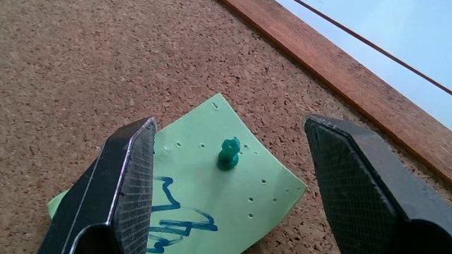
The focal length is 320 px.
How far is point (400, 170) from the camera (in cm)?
6.5
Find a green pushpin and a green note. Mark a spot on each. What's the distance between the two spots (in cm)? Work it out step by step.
Green pushpin: at (228, 156), depth ≈ 11.7 cm
Green note: at (212, 212), depth ≈ 11.1 cm
Offset across the image ≈ 1.9 cm
Depth offset = 11.7 - 11.1 = 0.6 cm
Straight-line distance = sqrt(offset across the image^2 + depth offset^2) = sqrt(1.9^2 + 0.6^2) = 2.0 cm
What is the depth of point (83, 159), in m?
0.123
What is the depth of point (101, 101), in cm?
13.5
